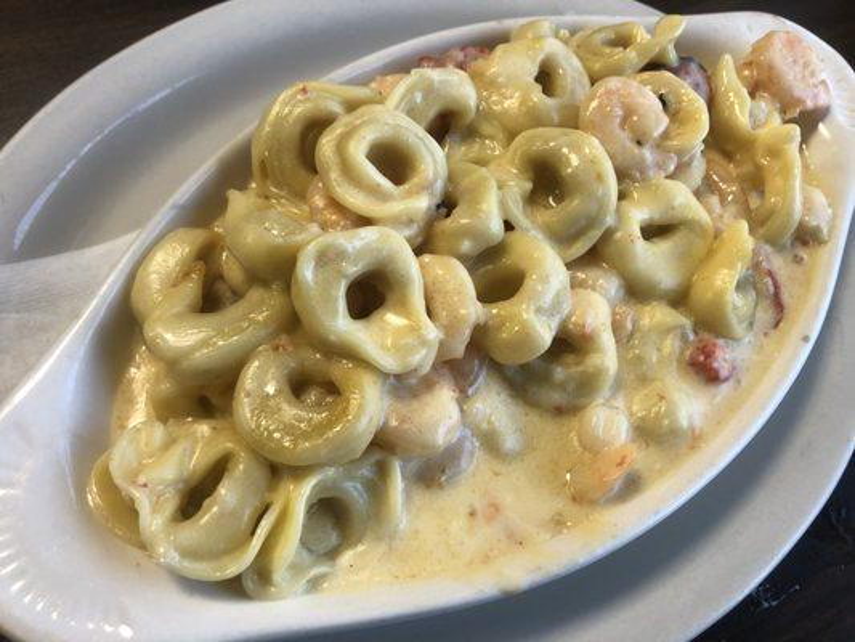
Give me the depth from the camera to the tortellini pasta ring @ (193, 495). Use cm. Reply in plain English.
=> Looks like 29.8 centimetres.
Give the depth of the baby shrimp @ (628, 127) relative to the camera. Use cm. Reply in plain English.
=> I'd estimate 33.6 centimetres.
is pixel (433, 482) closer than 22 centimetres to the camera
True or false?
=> False.
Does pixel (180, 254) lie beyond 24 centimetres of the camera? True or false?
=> True.
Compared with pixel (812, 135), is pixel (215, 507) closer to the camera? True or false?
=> True.
